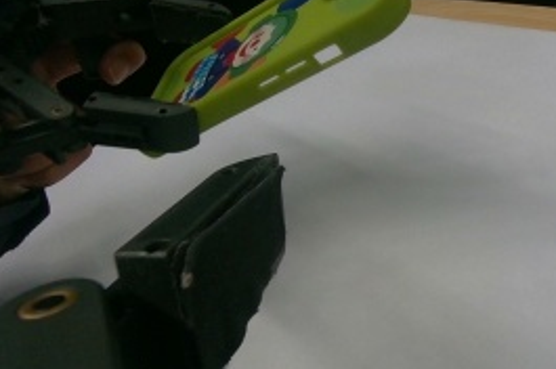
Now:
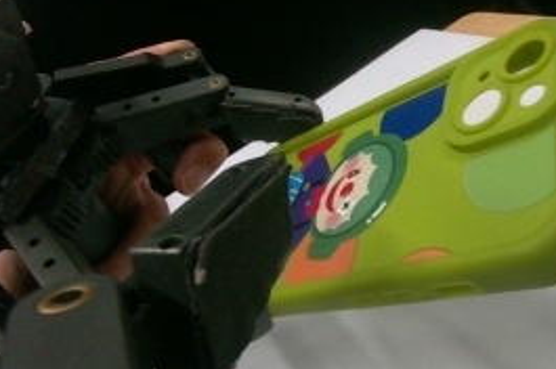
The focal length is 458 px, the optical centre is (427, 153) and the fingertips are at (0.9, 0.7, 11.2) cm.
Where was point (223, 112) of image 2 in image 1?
[149, 12]
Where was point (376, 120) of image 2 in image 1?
[274, 8]
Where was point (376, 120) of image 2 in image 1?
[274, 8]
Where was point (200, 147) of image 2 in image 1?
[123, 47]
